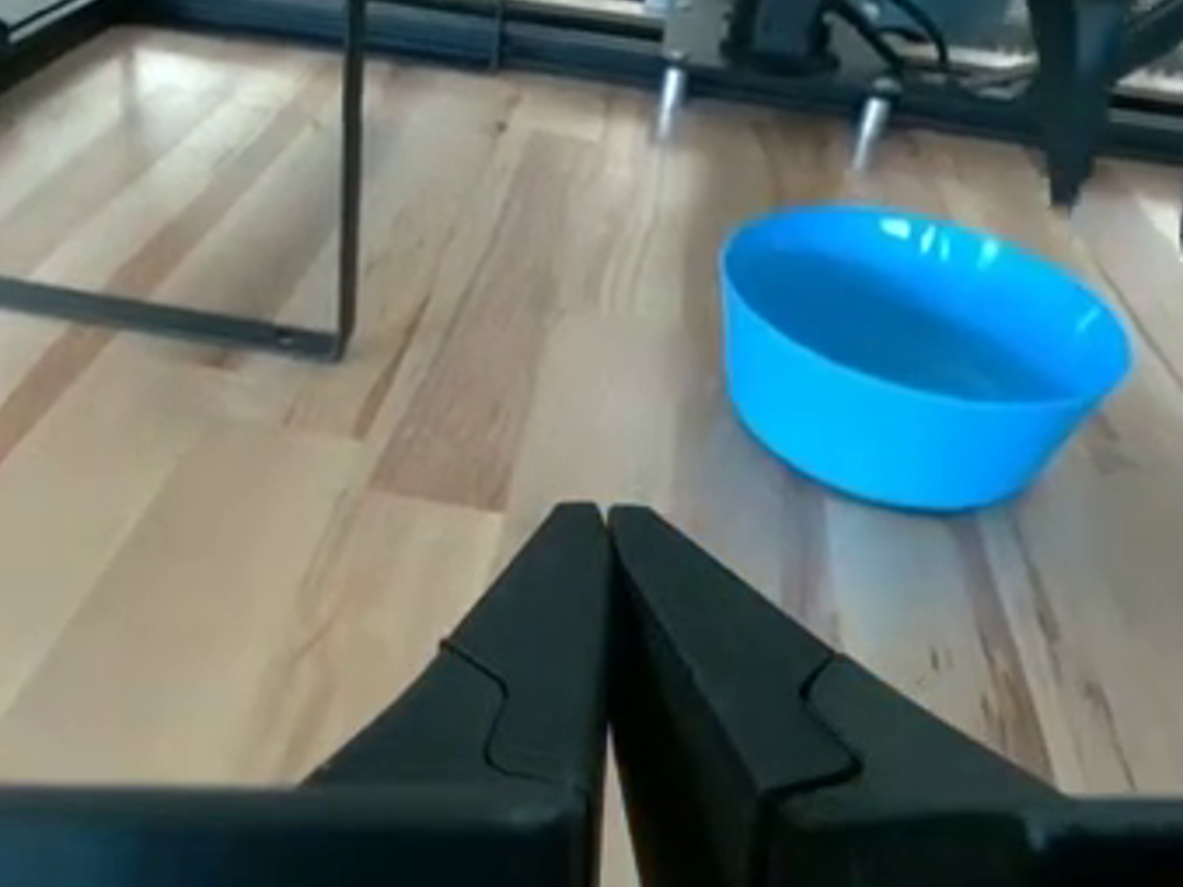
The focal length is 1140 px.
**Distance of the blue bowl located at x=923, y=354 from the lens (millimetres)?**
around 376 millimetres

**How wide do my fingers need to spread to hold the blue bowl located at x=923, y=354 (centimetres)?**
around 10.0 centimetres

